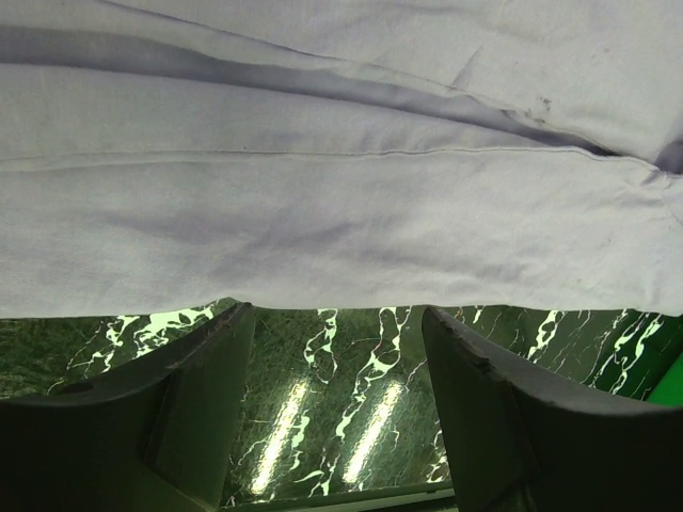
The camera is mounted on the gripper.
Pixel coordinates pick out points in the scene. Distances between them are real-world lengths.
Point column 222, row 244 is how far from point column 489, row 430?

5.5 inches.

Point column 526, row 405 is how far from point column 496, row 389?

0.5 inches.

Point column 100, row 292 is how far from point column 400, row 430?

9.7 inches.

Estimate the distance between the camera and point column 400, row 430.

13.0 inches.

